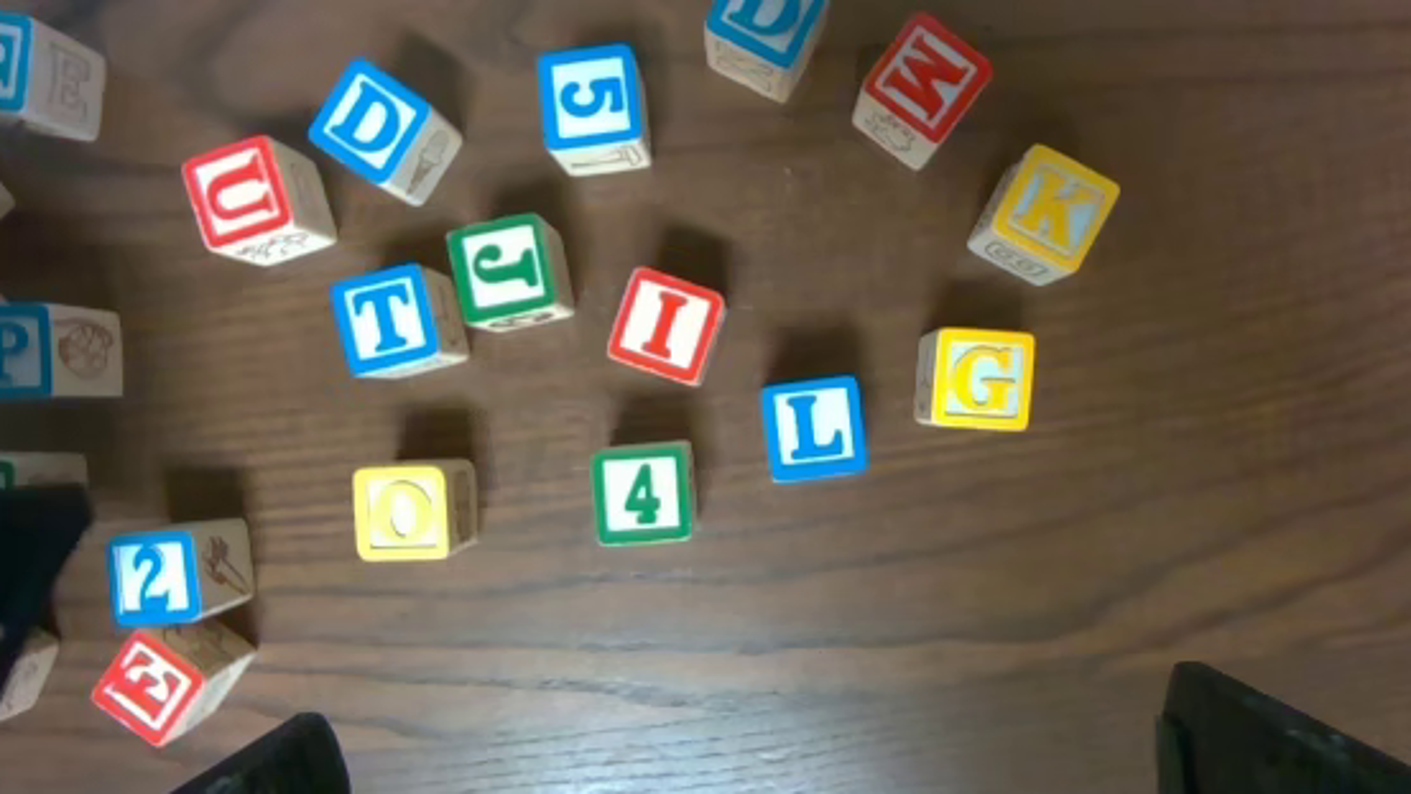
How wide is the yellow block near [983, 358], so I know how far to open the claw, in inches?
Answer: Approx. 1.2 inches.
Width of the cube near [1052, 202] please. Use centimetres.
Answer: Approx. 3.4 centimetres.
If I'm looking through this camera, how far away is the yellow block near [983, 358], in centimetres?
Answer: Approx. 25.7 centimetres.
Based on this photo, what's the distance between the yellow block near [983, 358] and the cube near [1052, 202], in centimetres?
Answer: Approx. 5.2 centimetres.
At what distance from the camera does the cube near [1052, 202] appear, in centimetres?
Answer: Approx. 25.3 centimetres.
